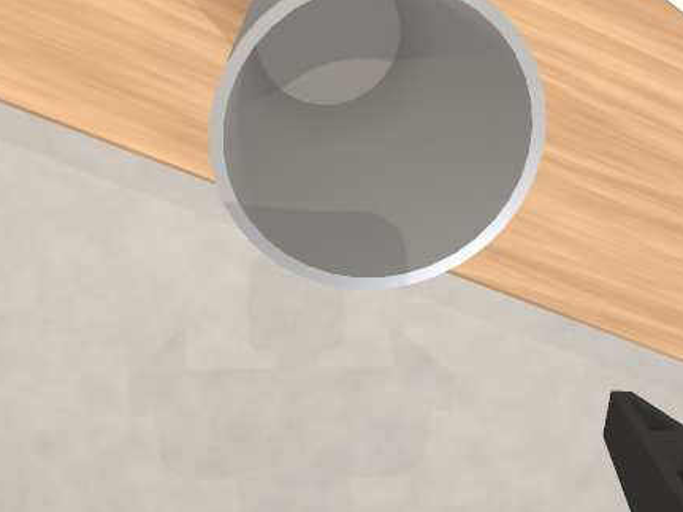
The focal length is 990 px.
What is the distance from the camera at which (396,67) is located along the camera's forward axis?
30.2 cm

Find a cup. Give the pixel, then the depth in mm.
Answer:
(374, 121), 292 mm

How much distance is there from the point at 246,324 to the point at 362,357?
0.168 meters

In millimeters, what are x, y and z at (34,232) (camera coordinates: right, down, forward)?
(-391, -30, 1234)

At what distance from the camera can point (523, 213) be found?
33.9 centimetres

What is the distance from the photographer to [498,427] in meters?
1.445

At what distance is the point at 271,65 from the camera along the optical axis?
0.303m

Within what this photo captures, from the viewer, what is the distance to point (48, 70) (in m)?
0.299

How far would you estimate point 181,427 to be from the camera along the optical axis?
1.384 meters

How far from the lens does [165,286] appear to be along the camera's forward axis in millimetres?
1288

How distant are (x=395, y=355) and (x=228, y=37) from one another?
43.23 inches

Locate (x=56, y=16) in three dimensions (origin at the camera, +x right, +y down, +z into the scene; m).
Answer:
(-0.087, -0.073, 0.292)

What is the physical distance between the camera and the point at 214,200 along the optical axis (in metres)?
1.245
